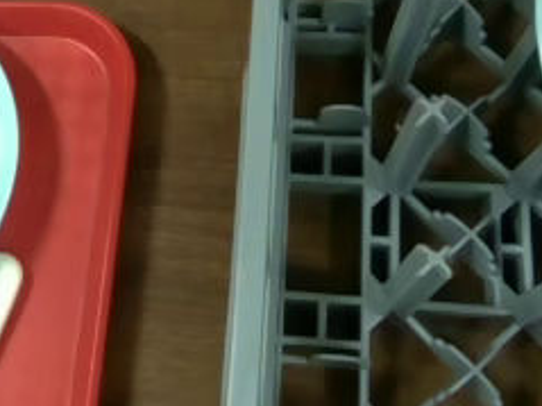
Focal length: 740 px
[INFO] depth at point <314, 334> (centimeters): 31.6
[INFO] point <112, 241> observed depth (centimeters): 32.2
[INFO] point <524, 178> camera range (centimeters): 31.7
[INFO] point <368, 159> z distance from camera (centimeters): 33.0
[INFO] camera range to point <157, 391> (centimeters): 32.0
[INFO] point <386, 259> z distance from camera (centimeters): 32.6
[INFO] measured depth of point <82, 350> (centimeters): 31.6
